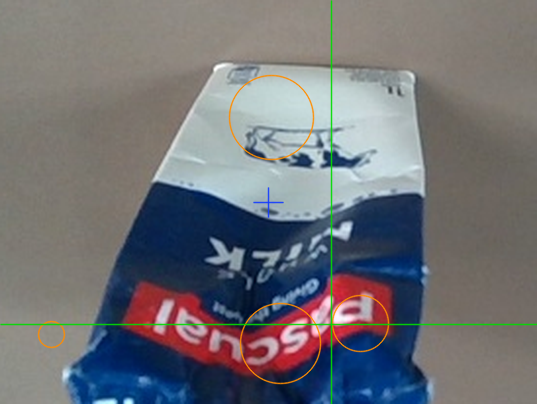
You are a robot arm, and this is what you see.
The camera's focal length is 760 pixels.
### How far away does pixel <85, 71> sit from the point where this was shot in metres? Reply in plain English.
Maybe 0.295 metres.

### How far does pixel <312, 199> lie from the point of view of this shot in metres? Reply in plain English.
Maybe 0.196 metres.

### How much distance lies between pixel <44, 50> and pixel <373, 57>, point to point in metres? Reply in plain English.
I get 0.121 metres.

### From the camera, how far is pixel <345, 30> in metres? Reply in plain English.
Depth: 0.277 metres.

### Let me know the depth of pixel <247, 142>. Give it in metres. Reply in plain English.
Around 0.223 metres.

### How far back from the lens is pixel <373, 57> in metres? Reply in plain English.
Looks like 0.280 metres.

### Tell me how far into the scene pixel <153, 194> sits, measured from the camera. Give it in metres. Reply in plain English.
0.186 metres.

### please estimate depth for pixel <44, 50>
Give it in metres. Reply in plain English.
Pixel <44, 50> sits about 0.293 metres away.

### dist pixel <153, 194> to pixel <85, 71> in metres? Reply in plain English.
Approximately 0.125 metres.

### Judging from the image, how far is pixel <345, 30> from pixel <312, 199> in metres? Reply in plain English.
~0.103 metres

